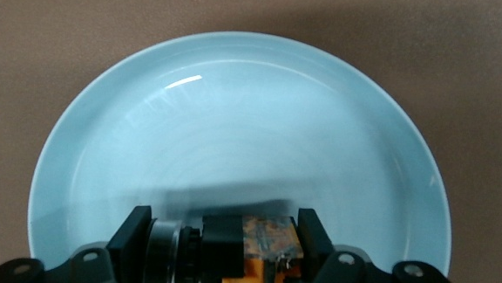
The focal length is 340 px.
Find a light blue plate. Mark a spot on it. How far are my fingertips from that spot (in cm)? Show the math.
Where the fingertips would meet: at (224, 233), depth ≈ 16.4 cm
Light blue plate: at (227, 122), depth ≈ 15.2 cm
Ahead = object depth - fingertip depth = 15.2 - 16.4 = -1.2 cm
Right of the fingertips ≈ 0.2 cm
Down from the fingertips ≈ -5.4 cm
Straight-line distance = √(ahead² + right² + down²) = √((-1.2)² + 0.2² + (-5.4)²) = 5.5 cm
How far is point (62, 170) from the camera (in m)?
0.152
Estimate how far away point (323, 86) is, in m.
0.143
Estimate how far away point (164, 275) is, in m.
0.128
